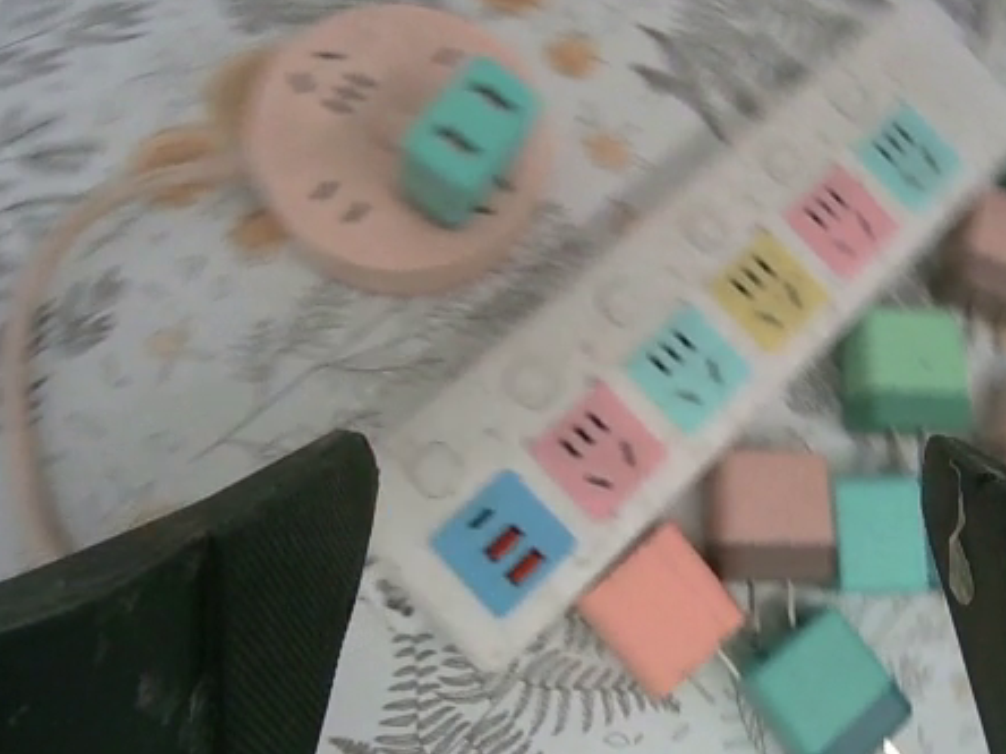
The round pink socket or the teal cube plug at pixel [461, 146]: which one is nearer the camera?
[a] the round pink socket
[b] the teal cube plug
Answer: b
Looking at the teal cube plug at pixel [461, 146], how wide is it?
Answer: 3.0 cm
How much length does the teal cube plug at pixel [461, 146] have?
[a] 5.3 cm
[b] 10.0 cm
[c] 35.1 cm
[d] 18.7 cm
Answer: a
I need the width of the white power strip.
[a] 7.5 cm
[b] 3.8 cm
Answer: a
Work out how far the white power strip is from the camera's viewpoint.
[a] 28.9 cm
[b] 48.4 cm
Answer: a
